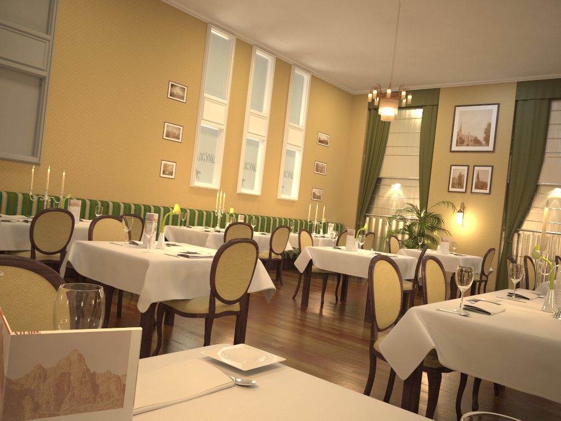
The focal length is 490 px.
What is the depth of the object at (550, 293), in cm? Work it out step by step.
Endpoints: (539, 245), (551, 312)
Physical size ≈ 39.8 cm
Apparent size = √((551 − 539)² + (312 − 245)²) = 68 px
Depth = focal length × physical size ÷ apparent size = 490 × 39.8 ÷ 68 = 286.8 cm
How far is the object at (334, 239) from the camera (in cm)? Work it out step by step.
Endpoints: (332, 230), (332, 249)
Physical size ≈ 23.6 cm
Apparent size = 249 − 230 = 19 px
Depth = focal length × physical size ÷ apparent size = 490 × 23.6 ÷ 19 = 608.6 cm
